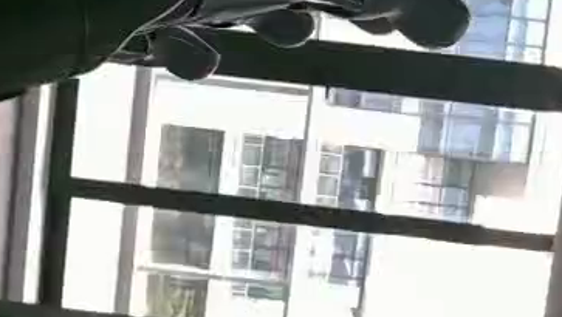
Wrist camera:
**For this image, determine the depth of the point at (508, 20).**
~2.55 m

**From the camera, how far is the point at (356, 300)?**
~2.61 m

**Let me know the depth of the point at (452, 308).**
~2.56 m

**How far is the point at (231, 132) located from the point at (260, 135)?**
~0.12 m

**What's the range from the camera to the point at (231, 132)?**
~2.66 m

